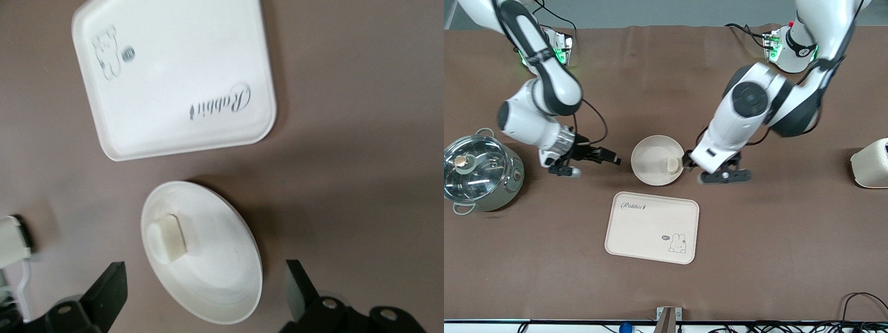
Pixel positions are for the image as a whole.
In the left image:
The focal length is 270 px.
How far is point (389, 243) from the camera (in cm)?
23.5
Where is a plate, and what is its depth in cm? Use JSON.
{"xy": [215, 270], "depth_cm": 36.5}
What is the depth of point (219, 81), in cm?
29.1
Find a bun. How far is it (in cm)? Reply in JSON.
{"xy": [167, 237], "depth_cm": 36.0}
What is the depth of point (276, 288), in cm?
31.8
